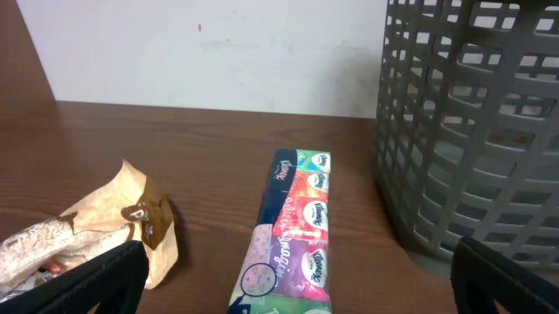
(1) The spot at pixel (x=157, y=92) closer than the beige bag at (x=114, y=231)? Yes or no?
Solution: No.
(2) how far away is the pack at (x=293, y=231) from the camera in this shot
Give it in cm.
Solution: 24.7
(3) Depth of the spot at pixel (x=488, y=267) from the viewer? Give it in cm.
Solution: 6.8
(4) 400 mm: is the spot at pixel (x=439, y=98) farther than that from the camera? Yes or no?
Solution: No.
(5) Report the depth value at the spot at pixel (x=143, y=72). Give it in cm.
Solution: 60.6
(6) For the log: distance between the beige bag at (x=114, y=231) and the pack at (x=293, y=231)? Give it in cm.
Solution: 17.6
